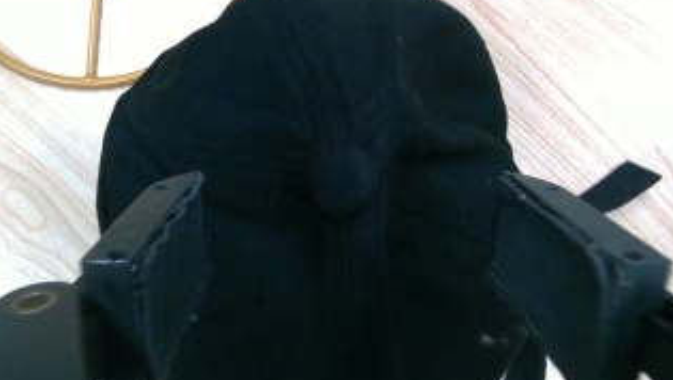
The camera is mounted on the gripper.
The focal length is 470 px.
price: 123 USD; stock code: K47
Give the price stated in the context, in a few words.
123 USD
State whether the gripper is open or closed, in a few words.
It is open.
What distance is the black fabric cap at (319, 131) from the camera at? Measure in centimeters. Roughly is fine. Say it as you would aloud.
thirteen centimetres
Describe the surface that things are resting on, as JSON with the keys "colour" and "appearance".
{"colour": "pale", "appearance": "wood grain"}
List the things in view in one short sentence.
A black cap, part of a gold-coloured wire object and the dark gripper fingers are in view.
